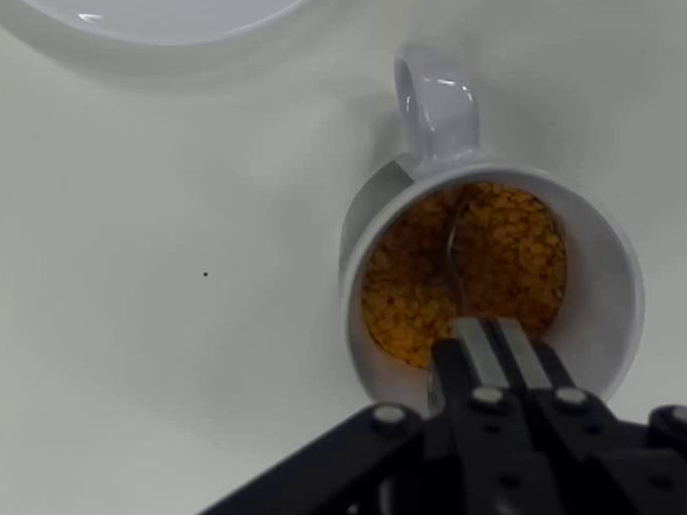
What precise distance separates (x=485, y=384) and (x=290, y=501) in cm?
4.8

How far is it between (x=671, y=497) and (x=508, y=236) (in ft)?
0.488

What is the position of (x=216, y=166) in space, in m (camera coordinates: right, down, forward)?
(-0.052, -0.037, 0.288)

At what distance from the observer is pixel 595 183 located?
0.292 m

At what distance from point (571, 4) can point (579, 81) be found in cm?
3.0

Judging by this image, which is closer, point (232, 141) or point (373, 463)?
point (373, 463)

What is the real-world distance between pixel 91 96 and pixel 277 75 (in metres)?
0.075

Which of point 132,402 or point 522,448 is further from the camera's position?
point 132,402

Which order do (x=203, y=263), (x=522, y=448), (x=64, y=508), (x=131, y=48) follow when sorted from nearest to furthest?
(x=522, y=448), (x=131, y=48), (x=203, y=263), (x=64, y=508)

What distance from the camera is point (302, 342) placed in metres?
0.305

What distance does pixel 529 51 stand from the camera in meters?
0.280

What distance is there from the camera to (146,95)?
0.924ft

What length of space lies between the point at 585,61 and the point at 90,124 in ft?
0.662

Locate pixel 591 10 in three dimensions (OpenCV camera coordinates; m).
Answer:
(0.099, -0.098, 0.277)

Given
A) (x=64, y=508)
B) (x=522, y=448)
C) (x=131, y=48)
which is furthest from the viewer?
(x=64, y=508)

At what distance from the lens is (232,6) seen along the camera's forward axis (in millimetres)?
267

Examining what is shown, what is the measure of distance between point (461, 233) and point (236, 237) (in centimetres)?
10.4

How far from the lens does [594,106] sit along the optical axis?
11.22 inches

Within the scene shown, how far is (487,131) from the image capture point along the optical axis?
287 millimetres

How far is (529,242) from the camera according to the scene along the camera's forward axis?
23.2 cm

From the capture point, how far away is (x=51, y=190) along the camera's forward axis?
0.948 feet

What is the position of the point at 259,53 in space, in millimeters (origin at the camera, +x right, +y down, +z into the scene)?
(-33, -81, 277)
